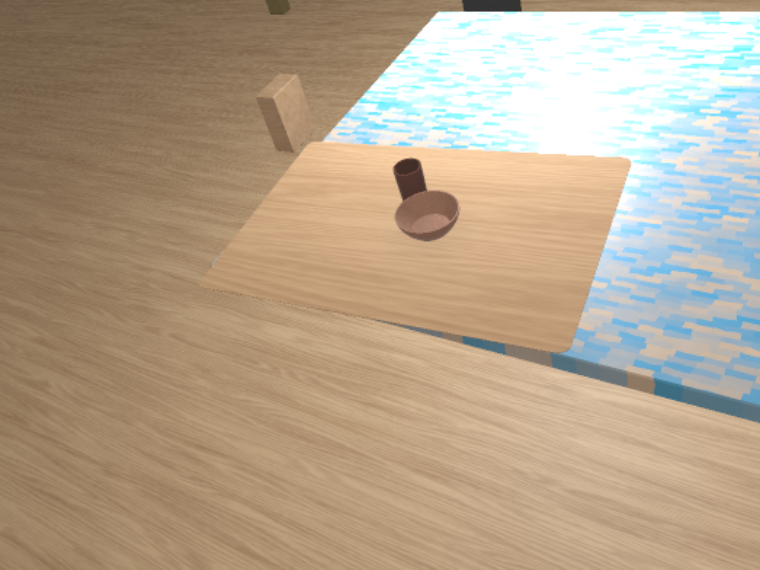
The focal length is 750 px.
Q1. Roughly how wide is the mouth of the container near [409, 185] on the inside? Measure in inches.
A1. 1.5 inches

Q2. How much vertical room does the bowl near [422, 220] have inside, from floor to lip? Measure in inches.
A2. 1.2 inches

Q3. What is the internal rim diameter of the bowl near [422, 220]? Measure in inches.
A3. 3.5 inches

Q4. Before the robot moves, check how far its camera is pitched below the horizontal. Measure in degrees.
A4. 43 degrees

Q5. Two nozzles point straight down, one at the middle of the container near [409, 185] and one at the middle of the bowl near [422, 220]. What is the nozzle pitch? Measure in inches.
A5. 3.0 inches

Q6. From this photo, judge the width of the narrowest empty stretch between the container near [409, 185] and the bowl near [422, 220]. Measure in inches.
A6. 0.3 inches

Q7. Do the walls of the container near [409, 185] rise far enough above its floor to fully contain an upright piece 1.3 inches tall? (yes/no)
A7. Yes

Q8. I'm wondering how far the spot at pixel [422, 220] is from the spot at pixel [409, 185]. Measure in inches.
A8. 2.1 inches

